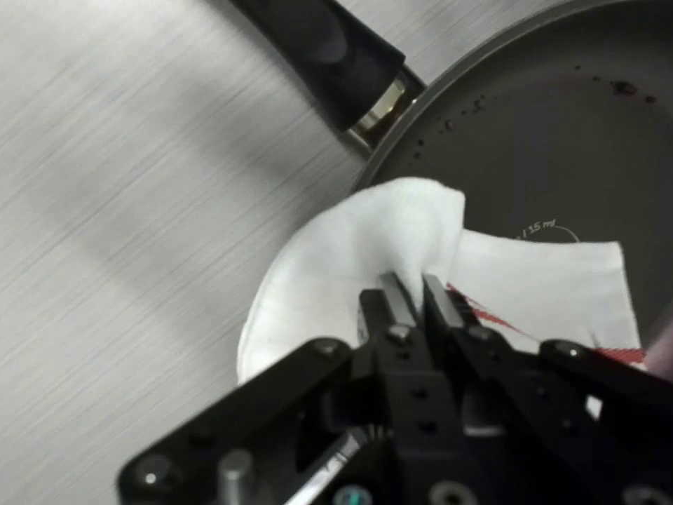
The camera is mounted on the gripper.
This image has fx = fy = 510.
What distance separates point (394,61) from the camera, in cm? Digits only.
21.5
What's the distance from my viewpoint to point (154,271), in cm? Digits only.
29.4
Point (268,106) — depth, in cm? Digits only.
27.5
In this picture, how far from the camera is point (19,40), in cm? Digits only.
23.8
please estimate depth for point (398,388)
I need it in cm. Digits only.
10.2
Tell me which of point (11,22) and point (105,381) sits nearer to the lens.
point (11,22)
